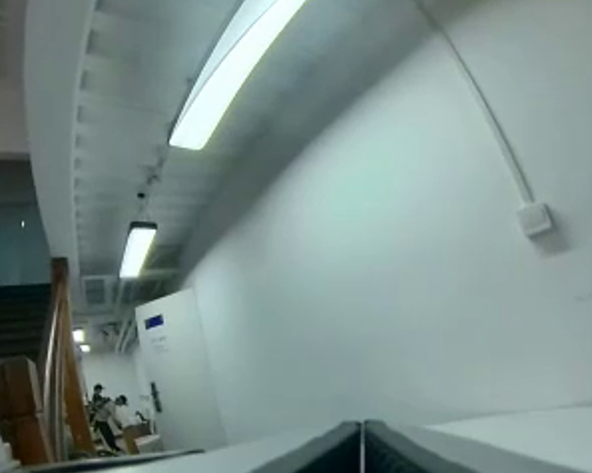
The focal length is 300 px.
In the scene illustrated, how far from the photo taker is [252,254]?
2087 millimetres

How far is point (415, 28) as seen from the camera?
3.636ft

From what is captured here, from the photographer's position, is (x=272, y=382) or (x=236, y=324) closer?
(x=272, y=382)

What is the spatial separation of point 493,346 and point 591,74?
3.086ft

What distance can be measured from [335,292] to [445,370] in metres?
0.634

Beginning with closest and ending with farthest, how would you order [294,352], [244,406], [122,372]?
[294,352] → [244,406] → [122,372]

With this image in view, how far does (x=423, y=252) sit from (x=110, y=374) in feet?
22.651

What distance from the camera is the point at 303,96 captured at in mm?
1700

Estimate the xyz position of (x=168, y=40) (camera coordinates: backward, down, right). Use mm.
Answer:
(-1322, -919, -635)

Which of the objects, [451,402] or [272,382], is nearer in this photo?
[451,402]

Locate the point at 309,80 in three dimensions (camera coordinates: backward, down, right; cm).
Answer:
(-166.9, -89.7, 5.3)

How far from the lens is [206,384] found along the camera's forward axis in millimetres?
2827

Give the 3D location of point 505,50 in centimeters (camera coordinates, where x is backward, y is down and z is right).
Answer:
(-80.5, -67.7, 68.3)

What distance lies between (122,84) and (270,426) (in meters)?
2.285

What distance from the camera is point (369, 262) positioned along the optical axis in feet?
4.143

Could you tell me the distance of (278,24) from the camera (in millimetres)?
996

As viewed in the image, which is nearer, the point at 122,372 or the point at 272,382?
the point at 272,382

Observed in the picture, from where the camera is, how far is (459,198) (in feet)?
3.099

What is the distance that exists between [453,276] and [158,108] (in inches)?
70.15

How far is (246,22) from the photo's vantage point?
972 millimetres

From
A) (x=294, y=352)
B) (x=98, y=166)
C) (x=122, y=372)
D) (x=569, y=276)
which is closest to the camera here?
(x=569, y=276)

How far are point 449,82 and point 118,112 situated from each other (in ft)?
5.617

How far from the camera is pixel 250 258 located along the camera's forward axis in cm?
211.3
